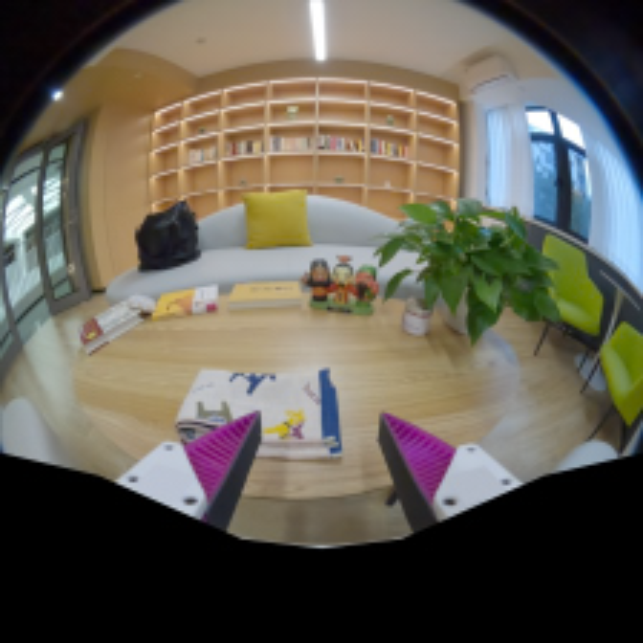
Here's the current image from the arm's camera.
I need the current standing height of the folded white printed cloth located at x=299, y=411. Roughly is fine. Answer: 0.04 metres
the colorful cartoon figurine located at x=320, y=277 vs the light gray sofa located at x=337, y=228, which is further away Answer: The light gray sofa
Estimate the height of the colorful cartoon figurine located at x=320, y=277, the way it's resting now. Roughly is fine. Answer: 0.12 metres
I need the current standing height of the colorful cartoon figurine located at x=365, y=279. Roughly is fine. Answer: 0.11 metres
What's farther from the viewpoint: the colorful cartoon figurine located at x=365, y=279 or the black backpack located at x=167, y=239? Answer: The black backpack
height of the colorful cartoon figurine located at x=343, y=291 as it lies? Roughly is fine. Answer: 0.12 metres
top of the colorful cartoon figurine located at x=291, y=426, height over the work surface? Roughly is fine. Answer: 0.02 metres
